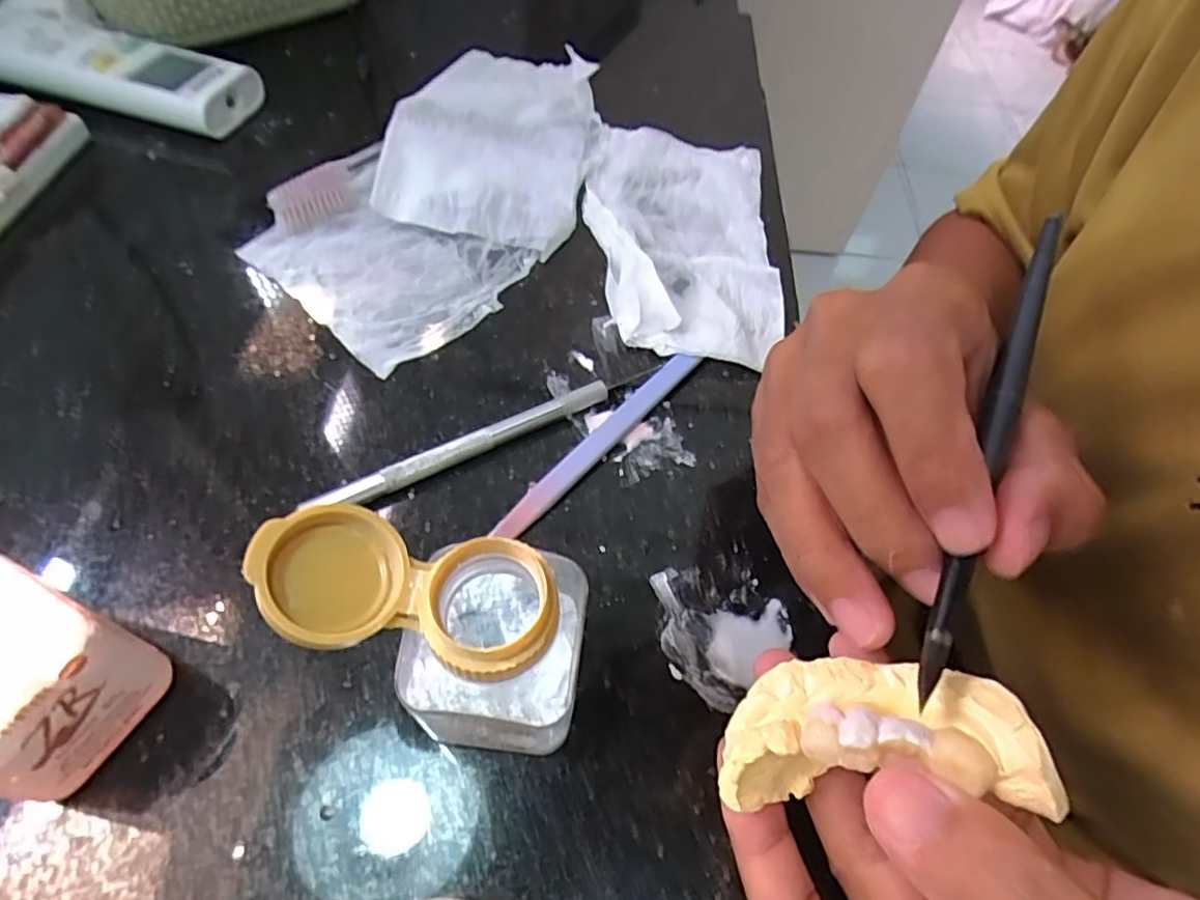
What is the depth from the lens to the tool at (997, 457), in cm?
16.2
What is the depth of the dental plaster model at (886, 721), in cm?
13.5
